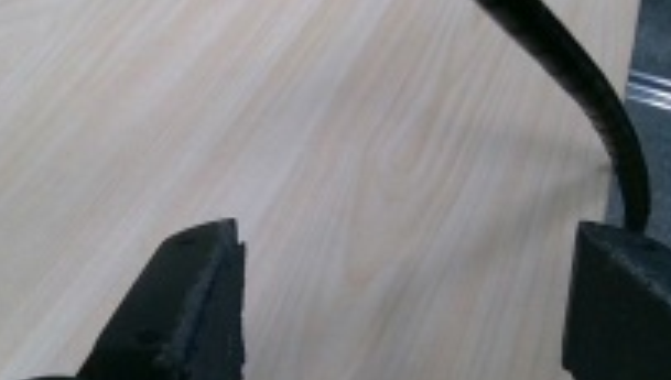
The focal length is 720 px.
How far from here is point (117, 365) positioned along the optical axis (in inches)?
2.84

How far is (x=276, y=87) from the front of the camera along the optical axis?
0.921 ft

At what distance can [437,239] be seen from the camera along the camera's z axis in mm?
232

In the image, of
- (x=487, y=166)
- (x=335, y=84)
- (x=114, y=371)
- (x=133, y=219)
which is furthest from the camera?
(x=335, y=84)

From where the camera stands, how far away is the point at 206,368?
3.20 inches

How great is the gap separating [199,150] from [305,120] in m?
0.04

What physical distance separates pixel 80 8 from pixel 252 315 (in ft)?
0.57

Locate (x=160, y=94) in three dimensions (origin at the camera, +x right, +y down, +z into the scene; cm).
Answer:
(-6.6, -3.6, 27.4)

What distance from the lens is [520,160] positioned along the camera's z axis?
0.854 feet

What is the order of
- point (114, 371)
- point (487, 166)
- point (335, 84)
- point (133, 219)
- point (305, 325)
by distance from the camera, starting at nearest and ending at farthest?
1. point (114, 371)
2. point (305, 325)
3. point (133, 219)
4. point (487, 166)
5. point (335, 84)

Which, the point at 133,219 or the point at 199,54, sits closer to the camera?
the point at 133,219

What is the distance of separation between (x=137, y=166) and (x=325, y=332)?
91mm

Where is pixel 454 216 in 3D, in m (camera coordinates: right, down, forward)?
(0.040, 0.009, 0.240)

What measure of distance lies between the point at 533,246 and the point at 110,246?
0.443 feet

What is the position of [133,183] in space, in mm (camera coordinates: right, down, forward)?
(-68, -2, 242)

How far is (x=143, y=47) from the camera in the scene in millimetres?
293

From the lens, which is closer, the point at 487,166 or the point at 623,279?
the point at 623,279

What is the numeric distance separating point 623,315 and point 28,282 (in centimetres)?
17.7

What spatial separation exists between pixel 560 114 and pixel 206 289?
22.2 cm

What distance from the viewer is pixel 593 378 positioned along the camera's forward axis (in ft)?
0.33

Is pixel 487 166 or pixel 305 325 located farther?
pixel 487 166

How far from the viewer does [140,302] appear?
0.08m

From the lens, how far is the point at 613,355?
0.304 feet
